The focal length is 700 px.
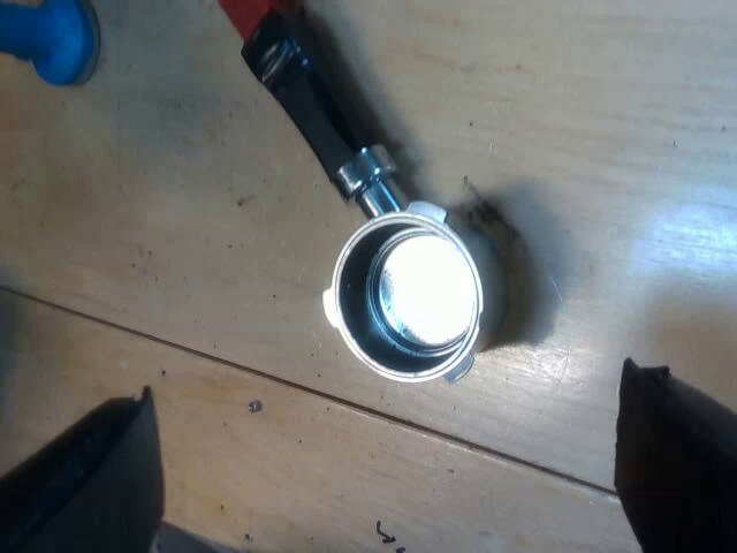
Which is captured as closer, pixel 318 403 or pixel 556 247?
pixel 556 247

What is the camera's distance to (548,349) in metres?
0.257

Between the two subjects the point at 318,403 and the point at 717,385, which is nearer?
the point at 717,385

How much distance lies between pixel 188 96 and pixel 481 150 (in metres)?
0.169

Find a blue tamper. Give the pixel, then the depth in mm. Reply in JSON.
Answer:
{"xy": [52, 40], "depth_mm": 384}

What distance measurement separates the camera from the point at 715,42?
0.218 metres

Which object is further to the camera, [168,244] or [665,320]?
[168,244]

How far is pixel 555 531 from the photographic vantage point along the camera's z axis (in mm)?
262

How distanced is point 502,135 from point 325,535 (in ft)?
0.645

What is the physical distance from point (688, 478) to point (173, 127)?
1.085 feet

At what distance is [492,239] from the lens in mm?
267

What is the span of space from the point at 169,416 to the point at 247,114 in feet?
0.554

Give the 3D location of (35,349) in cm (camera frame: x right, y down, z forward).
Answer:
(-22.3, 3.9, 46.0)

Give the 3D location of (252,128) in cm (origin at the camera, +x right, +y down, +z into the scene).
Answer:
(-6.0, -7.6, 33.4)

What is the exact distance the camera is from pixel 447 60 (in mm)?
271

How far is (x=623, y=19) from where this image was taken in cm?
23.3

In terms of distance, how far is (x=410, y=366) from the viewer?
249 millimetres

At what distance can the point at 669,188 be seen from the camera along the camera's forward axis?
0.751ft
